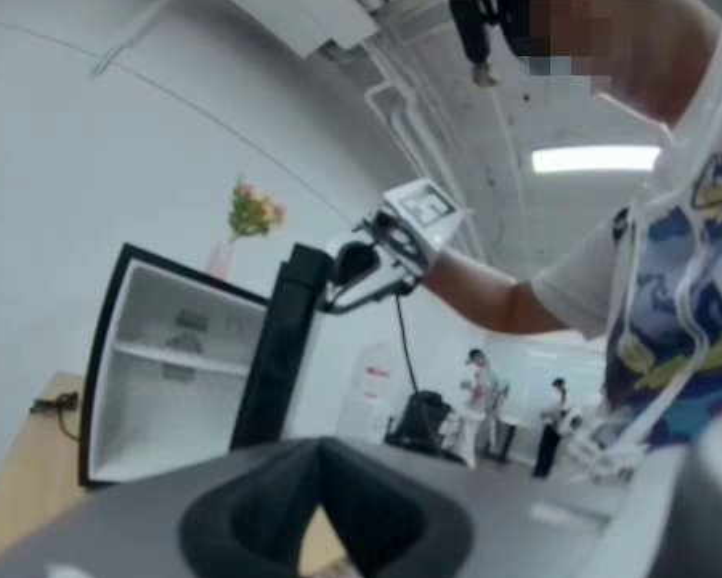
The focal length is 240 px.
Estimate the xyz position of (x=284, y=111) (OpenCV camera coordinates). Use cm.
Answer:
(-44.6, -117.3, 136.5)

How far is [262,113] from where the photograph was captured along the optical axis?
1.24 metres

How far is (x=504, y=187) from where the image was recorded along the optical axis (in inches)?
117.47

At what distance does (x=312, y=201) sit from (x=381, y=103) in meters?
0.90

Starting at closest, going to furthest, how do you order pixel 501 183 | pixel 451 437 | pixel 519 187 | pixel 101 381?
pixel 101 381
pixel 519 187
pixel 451 437
pixel 501 183

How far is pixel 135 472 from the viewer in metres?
0.26

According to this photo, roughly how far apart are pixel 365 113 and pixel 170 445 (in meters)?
2.67

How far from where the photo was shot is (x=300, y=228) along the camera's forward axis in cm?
149.3

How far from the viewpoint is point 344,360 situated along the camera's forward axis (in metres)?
1.83

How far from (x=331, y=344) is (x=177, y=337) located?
4.198 feet

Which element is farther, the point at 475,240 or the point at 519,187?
the point at 475,240

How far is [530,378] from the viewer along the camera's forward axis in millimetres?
4155

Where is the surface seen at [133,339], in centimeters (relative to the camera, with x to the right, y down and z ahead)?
(-51.1, 10.4, 39.5)

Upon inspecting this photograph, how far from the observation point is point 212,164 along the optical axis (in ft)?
3.36

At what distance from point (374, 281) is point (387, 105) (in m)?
1.94

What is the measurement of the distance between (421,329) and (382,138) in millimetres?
2145

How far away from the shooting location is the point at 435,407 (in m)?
2.56

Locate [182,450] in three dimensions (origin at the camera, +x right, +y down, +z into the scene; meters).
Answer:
(-0.444, 0.409, 0.427)

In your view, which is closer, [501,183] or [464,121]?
[464,121]

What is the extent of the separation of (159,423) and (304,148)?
1691mm

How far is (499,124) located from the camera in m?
2.13

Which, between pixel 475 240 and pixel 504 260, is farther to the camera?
pixel 504 260

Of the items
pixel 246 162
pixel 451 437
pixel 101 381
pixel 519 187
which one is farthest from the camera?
pixel 451 437
